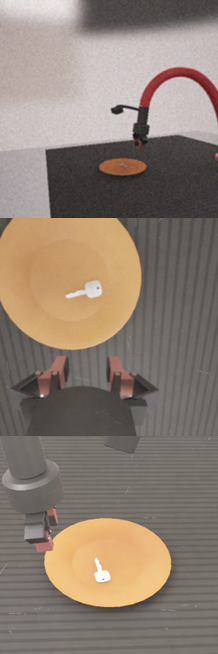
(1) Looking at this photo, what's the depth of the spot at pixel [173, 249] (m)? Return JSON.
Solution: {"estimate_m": 0.221}
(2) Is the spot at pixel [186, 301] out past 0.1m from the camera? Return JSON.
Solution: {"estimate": true}
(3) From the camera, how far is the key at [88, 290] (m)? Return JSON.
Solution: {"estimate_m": 0.215}
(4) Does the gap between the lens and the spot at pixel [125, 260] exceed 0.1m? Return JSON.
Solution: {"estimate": true}
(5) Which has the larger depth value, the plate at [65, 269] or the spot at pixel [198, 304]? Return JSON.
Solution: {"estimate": "spot at pixel [198, 304]"}
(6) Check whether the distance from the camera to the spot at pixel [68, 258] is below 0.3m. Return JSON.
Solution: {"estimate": true}
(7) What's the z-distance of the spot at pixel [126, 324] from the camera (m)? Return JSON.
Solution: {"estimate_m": 0.245}
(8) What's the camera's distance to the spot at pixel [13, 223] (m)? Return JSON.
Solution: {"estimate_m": 0.176}
